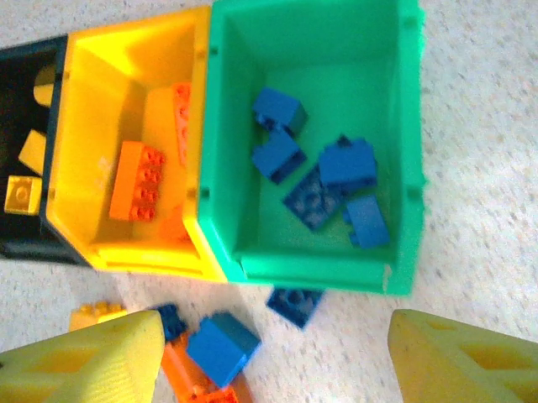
Relative to the yellow brick at (99, 313), does the gripper go away from or toward it when sliding slightly left in the camera's view?
=> Toward
Which of the yellow brick at (99, 313) or the separate blue brick at (294, 304) would a right-to-left scan of the image pass over first?
=> The separate blue brick
